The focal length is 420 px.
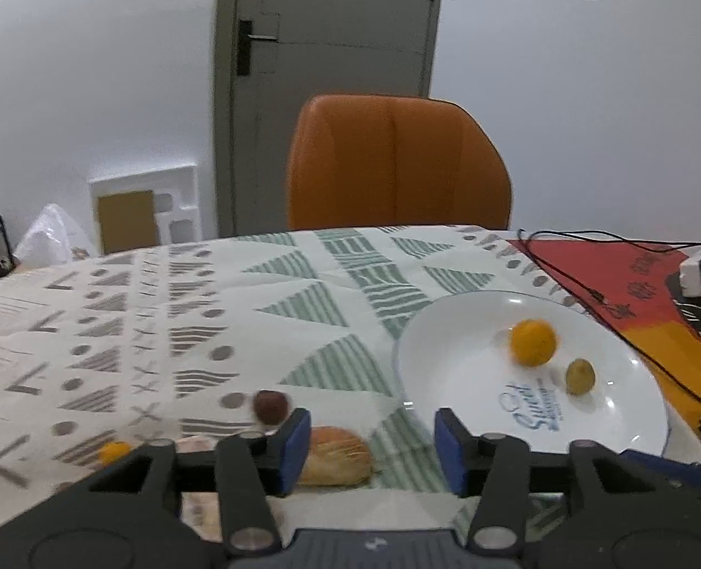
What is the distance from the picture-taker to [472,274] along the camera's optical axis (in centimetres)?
44.4

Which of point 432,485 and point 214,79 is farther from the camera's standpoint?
point 214,79

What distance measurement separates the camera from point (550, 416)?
26.6 cm

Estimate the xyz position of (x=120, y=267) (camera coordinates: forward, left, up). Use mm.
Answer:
(425, 265, 24)

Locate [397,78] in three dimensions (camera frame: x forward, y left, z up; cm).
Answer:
(159.0, -18.6, 87.5)

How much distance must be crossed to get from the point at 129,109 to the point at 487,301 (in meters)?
1.57

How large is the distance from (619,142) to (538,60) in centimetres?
39.4

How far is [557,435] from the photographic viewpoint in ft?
0.82

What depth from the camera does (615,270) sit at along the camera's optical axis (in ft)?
1.71

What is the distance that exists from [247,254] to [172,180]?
1.27m

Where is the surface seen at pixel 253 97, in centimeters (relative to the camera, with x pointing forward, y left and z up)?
(147.5, 38.2, 73.6)

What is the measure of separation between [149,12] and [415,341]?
161.2 centimetres

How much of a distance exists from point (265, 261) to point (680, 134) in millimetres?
875

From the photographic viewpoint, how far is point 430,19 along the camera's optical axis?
148.3 cm

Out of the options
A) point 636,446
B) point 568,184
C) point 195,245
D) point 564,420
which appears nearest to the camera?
point 636,446

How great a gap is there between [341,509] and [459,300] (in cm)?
19.2

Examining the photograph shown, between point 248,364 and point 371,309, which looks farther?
point 371,309

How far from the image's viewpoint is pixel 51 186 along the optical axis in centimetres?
135.4

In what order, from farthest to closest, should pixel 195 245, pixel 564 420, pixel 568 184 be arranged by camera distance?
1. pixel 568 184
2. pixel 195 245
3. pixel 564 420

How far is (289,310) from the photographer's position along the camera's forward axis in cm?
36.0

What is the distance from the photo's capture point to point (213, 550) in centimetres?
5.3

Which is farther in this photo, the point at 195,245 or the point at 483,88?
the point at 483,88

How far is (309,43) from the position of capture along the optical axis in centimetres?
142.4
